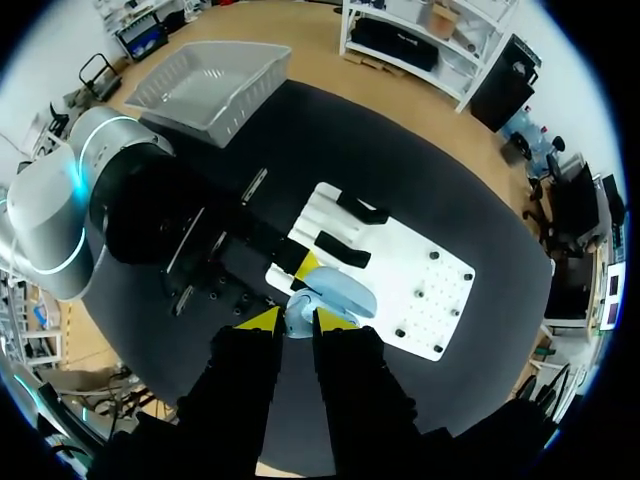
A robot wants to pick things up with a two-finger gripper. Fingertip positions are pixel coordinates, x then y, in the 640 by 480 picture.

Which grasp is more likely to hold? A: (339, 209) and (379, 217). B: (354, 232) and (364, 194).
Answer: B

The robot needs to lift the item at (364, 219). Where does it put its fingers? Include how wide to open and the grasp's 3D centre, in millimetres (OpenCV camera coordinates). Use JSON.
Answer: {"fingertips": [[352, 226], [365, 199]], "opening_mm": 42, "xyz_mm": [71, -28, 277]}

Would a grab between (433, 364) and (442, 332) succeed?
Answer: Yes

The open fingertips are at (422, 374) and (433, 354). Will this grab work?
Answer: No

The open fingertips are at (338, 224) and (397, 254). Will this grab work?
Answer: No

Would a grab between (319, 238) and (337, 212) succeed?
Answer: No

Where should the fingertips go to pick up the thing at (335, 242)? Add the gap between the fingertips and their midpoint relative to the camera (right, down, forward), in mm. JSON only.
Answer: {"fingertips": [[331, 266], [347, 237]], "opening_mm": 42, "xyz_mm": [42, 23, 266]}

